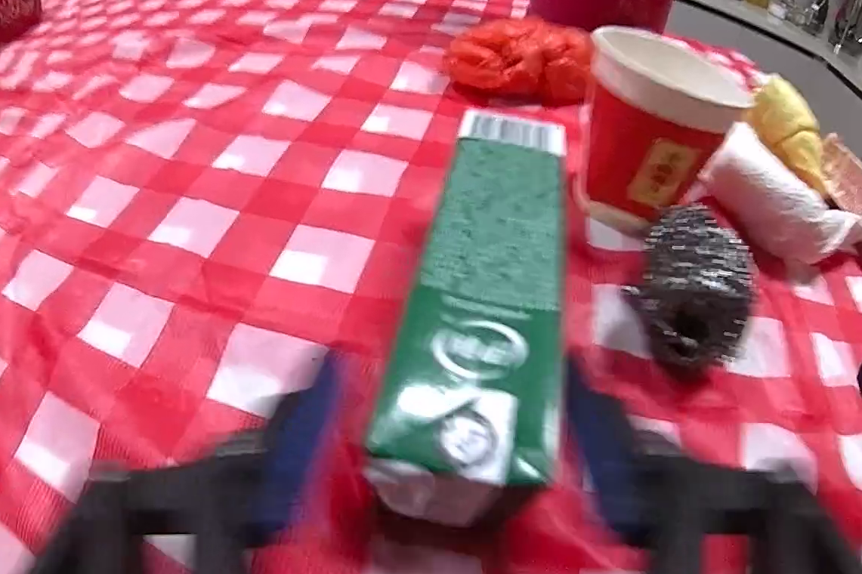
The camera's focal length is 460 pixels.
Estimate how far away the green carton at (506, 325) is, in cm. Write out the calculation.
Actual size ≈ 3.5 cm
Edge pixels: (405, 306), (562, 336)
Size in the image = √((562 - 405)² + (336 - 306)²) = 160 px
Distance = focal length × actual size / size in the image = 460 × 3.5 / 160 = 10.1 cm
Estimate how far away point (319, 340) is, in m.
0.148
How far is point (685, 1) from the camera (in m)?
1.339
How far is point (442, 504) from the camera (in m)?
0.087
